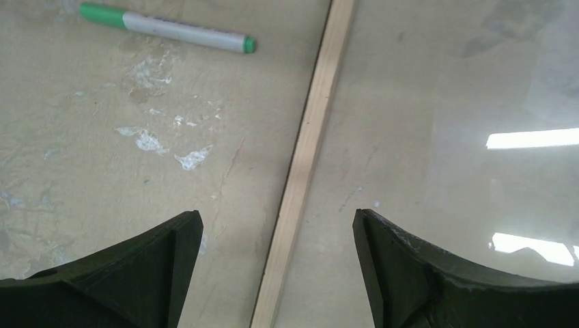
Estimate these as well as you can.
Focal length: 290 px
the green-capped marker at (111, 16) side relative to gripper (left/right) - Left
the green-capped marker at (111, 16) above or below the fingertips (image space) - Above
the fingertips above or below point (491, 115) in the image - Below
